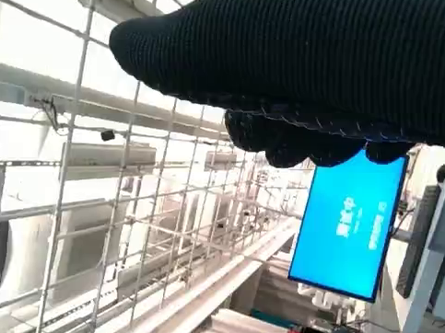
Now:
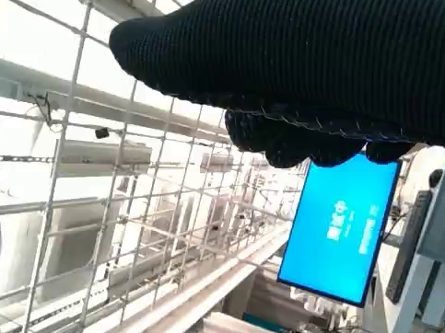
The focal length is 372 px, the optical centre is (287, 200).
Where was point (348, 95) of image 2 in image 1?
on the gripper
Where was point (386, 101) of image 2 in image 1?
on the gripper
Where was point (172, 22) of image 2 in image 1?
on the gripper
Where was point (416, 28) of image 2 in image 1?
on the gripper
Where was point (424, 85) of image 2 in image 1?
on the gripper
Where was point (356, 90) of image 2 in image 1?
on the gripper
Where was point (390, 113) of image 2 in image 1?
on the gripper
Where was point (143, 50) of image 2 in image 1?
on the gripper
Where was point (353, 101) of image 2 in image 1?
on the gripper
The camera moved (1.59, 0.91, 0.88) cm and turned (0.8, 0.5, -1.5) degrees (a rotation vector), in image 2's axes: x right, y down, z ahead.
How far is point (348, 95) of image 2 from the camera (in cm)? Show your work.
Same point in image 1: it moves with the camera, so can't triangulate
Depth ≈ 6.3 cm
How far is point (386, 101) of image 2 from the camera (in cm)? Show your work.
Same point in image 1: it moves with the camera, so can't triangulate
Depth ≈ 6.2 cm
